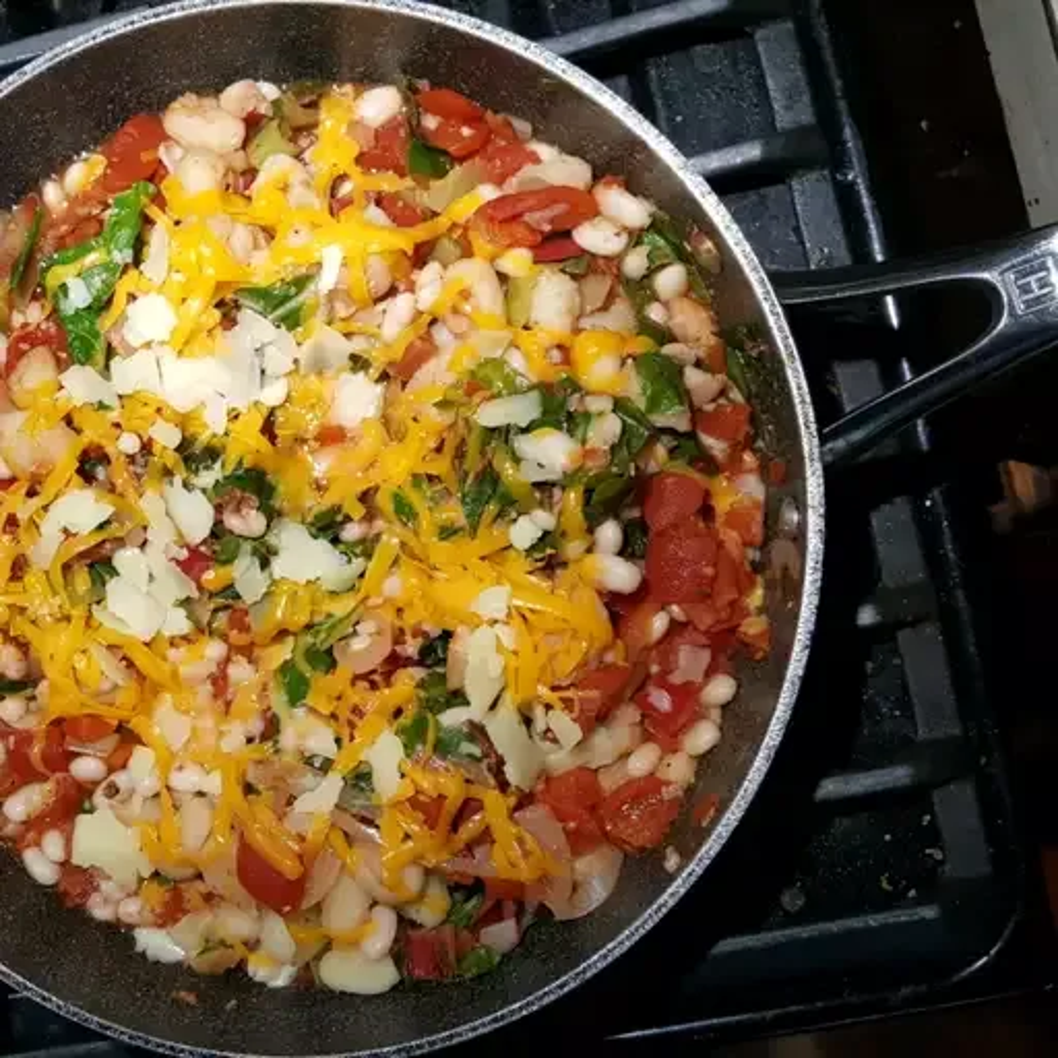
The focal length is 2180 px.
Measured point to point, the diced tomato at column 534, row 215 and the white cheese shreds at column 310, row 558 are 11.5 cm apart.
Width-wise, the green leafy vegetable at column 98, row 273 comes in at 1.9 cm.
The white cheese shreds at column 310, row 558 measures 1.3 cm across.
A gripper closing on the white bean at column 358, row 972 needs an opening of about 1.2 cm.
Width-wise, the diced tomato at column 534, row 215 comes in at 1.5 cm.
